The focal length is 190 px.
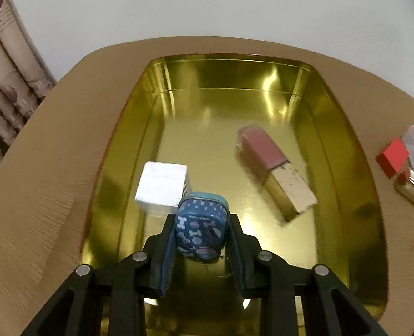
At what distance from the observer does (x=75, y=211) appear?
15.3cm

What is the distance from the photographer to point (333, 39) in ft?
0.801

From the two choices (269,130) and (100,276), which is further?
(269,130)

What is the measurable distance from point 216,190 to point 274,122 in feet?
0.317

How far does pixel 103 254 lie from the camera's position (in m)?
0.101

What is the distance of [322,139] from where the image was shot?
165mm

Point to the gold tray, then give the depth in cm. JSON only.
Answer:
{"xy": [351, 183], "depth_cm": 12.1}

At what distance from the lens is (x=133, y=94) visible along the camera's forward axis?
0.478 feet

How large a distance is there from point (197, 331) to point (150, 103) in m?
0.204

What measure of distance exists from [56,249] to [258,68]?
282mm

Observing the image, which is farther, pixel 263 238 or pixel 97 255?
pixel 263 238

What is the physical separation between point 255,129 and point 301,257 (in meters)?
0.110

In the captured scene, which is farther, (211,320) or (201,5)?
(201,5)

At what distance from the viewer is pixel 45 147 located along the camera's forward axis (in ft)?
0.656

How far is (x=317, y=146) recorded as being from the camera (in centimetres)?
17.0

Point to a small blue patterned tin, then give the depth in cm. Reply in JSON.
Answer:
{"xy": [200, 226], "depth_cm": 10.5}

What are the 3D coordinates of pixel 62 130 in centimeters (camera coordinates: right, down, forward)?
(-20.4, -5.5, 21.4)

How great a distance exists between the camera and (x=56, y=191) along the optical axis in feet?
0.539

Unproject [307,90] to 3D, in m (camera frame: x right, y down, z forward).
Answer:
(0.113, -0.086, 0.182)
